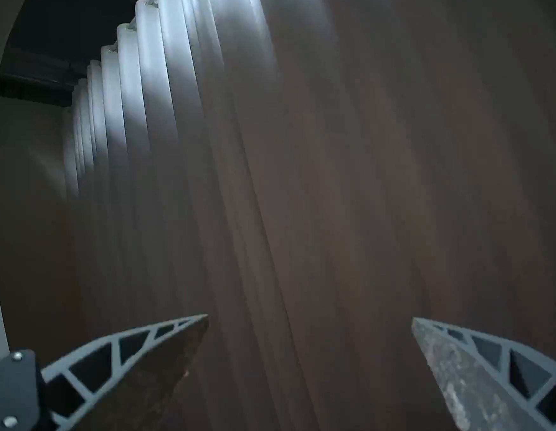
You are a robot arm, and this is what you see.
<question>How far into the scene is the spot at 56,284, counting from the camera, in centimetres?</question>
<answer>200.3 centimetres</answer>
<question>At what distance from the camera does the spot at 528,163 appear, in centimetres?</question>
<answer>61.7 centimetres</answer>
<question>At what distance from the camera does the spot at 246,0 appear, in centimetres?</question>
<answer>125.6 centimetres</answer>
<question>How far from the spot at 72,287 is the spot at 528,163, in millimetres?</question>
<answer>2543 millimetres</answer>
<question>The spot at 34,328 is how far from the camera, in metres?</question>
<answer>1.806 metres</answer>
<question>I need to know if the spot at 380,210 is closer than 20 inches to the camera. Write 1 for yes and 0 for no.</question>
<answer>0</answer>
